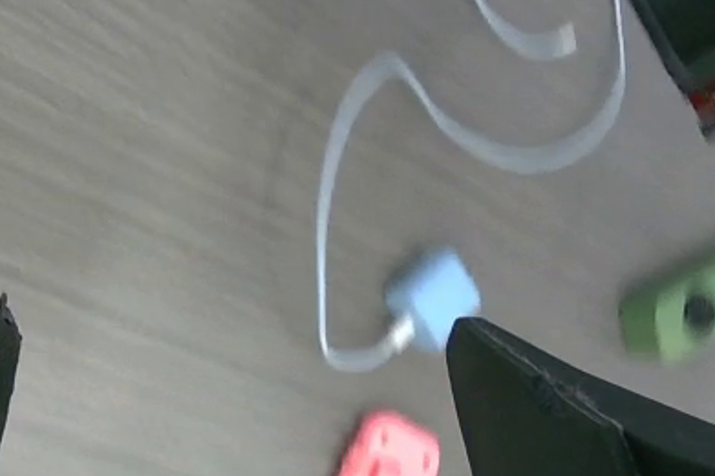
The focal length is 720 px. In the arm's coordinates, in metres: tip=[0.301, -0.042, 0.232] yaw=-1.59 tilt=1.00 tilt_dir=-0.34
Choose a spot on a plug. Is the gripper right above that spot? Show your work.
Plug: pixel (430, 293)
Where the gripper would land: (42, 297)
Error right in the picture ≈ 0.213 m
Error up in the picture ≈ -0.001 m
Picture right, in the arm's axes = (cos(yaw), sin(yaw)) = (cos(-1.59), sin(-1.59)) = (-0.019, -1.000)
Picture up, in the arm's axes = (-sin(yaw), cos(yaw)) = (1.000, -0.019)
Move = error right × picture right + error up × picture up = 0.213 × (-0.019, -1.000) + (-0.001) × (1.000, -0.019) = (-0.005, -0.213) m
Target = tip + move = (0.301, -0.042) + (-0.005, -0.213) = (0.296, -0.255) m
Length of the move = √((-0.005)² + (-0.213)²) = 0.213 m
Lined up (within 0.02 m)? 0.213 ≥ 0.02, so no
